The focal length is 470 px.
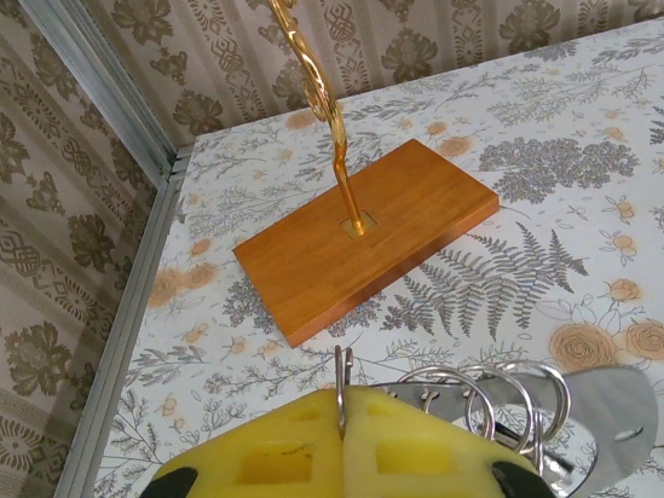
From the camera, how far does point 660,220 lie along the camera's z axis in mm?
354

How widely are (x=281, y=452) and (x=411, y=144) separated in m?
0.424

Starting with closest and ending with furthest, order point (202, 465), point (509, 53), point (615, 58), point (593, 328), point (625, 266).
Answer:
1. point (202, 465)
2. point (593, 328)
3. point (625, 266)
4. point (615, 58)
5. point (509, 53)

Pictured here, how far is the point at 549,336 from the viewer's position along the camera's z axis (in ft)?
1.057

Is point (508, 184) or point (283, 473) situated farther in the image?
point (508, 184)

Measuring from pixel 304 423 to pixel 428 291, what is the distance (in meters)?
0.307

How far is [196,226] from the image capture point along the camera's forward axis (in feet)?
1.665

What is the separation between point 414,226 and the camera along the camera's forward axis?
397 millimetres

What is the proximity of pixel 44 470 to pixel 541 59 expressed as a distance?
64.4 centimetres

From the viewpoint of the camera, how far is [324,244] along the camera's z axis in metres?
0.412

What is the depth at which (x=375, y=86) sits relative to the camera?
60.0 cm

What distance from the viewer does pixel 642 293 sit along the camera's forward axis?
12.72 inches

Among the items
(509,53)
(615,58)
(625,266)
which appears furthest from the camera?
(509,53)

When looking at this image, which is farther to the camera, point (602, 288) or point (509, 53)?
point (509, 53)

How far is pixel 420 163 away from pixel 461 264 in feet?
0.378

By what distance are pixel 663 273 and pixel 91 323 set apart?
1.689 ft

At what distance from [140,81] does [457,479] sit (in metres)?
0.637

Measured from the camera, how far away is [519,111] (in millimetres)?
481

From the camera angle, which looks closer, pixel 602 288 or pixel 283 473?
pixel 283 473

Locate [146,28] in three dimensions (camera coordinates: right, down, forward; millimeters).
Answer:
(-216, -257, 541)

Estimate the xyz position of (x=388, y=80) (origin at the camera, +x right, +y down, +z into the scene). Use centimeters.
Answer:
(7.2, -21.5, 59.4)

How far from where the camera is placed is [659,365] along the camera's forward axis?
29.0cm

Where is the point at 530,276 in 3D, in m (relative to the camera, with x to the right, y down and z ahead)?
(0.151, 0.021, 0.356)
